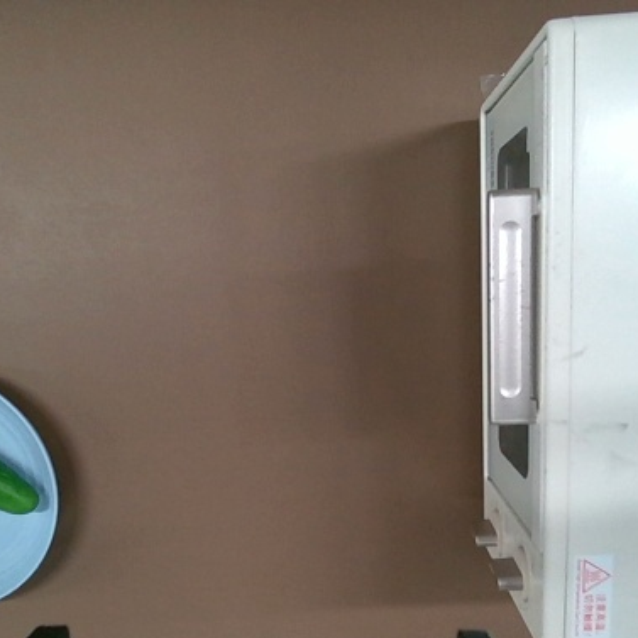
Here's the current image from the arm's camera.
- Should the handle be slid right or left to be centred horizontally, assuming the camera doesn't move?
- Left
- Does the handle measure less than 0.04 metres in width? Write 1 for yes and 0 for no.
- 1
